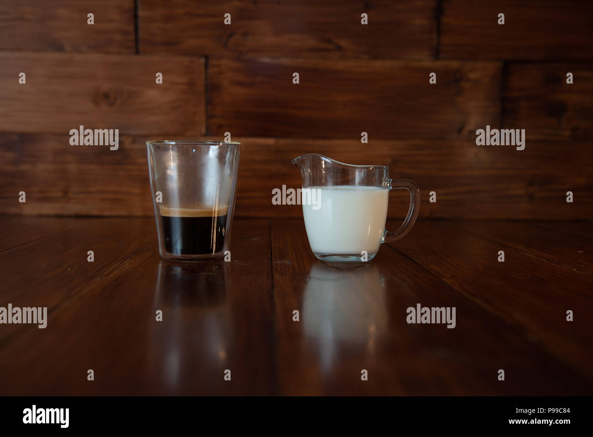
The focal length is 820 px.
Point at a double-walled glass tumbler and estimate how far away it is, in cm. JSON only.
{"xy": [193, 197], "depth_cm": 65.3}
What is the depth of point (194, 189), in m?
0.653
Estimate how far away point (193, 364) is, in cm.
44.6
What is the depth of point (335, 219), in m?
0.658
